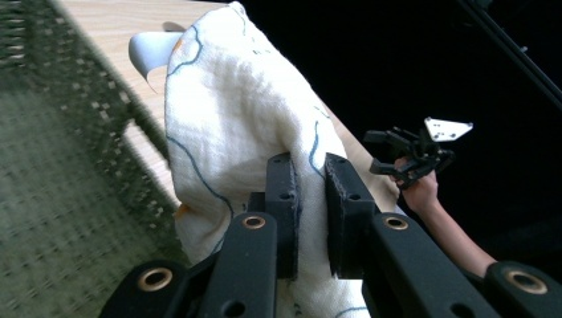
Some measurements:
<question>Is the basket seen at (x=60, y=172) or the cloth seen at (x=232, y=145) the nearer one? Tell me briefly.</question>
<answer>The cloth, I think.</answer>
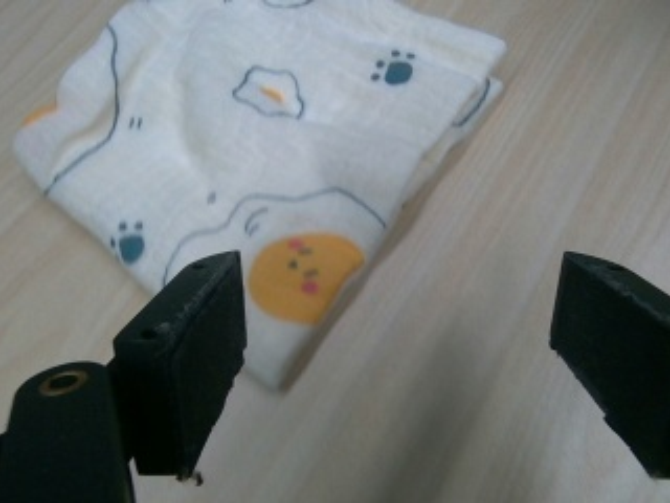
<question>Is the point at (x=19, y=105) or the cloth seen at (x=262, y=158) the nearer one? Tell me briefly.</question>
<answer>The cloth seen at (x=262, y=158), I think.</answer>
